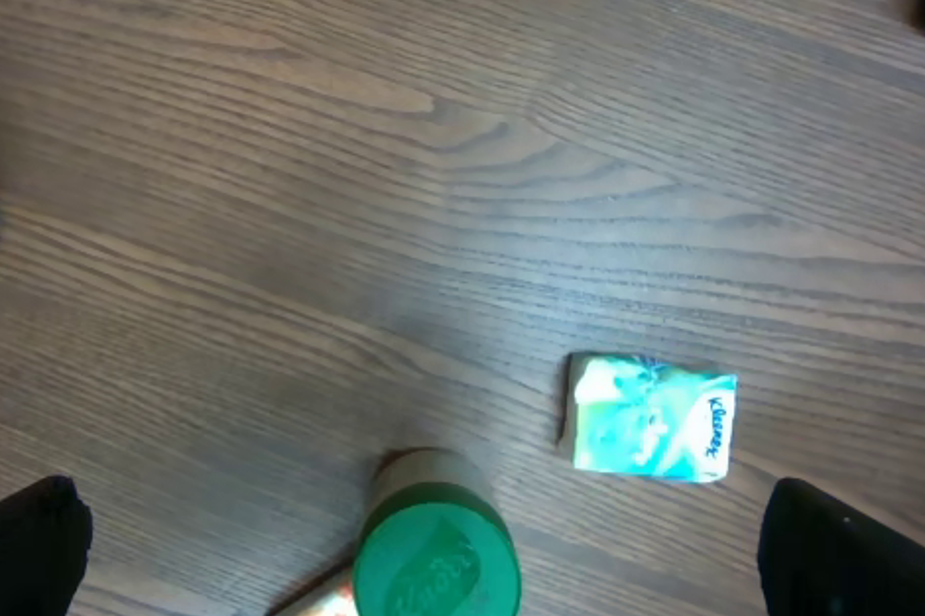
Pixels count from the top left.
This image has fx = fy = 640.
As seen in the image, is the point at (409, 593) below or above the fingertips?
The point at (409, 593) appears below the fingertips in the image.
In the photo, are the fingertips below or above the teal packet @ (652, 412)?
The fingertips appear below the teal packet @ (652, 412) in the photo.
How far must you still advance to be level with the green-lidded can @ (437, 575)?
About 3.8 in, forward only.
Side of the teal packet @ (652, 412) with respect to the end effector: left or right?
Right for the teal packet @ (652, 412).
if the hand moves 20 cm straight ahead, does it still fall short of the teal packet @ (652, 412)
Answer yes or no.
no
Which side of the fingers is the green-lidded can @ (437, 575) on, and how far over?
0.6 in right.
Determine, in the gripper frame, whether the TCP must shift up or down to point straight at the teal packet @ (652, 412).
Move the gripper down.
